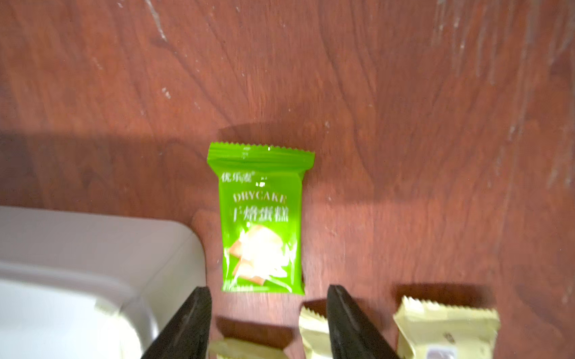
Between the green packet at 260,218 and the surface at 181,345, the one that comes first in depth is the surface at 181,345.
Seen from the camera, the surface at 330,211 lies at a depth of 130mm.
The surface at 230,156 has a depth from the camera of 114mm.
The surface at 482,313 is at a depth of 130mm.
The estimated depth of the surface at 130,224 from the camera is 131mm.
